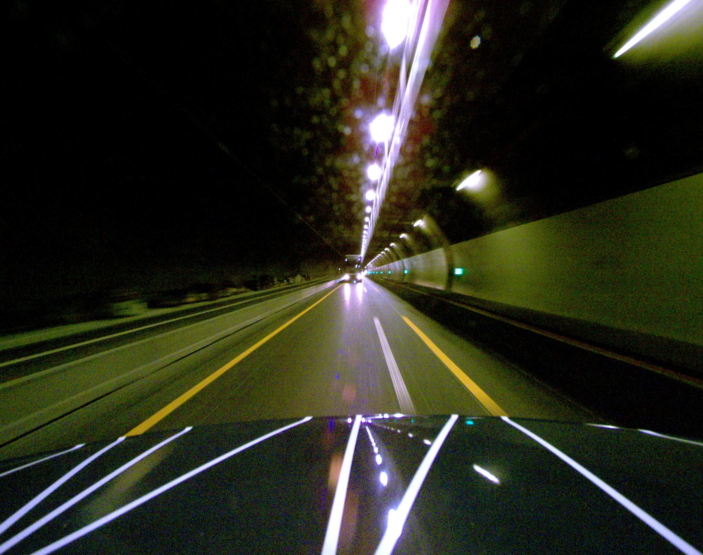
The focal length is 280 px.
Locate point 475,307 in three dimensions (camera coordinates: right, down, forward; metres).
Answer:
(4.96, 1.20, 11.21)

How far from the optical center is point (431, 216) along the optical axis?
17516 mm

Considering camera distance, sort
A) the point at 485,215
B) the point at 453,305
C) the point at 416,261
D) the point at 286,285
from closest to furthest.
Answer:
the point at 485,215 < the point at 453,305 < the point at 416,261 < the point at 286,285

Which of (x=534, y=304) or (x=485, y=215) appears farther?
(x=485, y=215)

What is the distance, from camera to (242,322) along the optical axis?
823 cm

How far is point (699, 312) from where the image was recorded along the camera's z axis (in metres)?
4.81

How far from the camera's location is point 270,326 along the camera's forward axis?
9182mm

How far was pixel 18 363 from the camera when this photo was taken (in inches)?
242

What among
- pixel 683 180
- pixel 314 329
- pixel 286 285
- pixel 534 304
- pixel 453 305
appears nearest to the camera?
pixel 683 180

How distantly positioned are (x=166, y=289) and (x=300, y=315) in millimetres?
9517

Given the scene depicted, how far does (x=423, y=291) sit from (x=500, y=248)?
8893 mm

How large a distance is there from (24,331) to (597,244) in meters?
15.8

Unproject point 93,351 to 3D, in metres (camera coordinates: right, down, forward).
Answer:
(-6.09, 1.74, 6.92)

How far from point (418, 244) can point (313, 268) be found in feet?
136

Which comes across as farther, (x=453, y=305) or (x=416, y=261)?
(x=416, y=261)

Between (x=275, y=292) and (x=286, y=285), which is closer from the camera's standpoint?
(x=275, y=292)

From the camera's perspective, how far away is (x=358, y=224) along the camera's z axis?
37.9 metres

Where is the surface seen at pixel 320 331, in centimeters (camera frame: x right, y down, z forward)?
(-88, 153, 821)

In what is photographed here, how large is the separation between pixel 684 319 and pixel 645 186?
8.68 feet

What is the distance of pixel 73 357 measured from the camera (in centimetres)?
637

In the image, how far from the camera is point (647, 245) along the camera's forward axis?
5734 mm

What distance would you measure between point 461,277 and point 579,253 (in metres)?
9.20

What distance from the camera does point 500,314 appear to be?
9.43 m
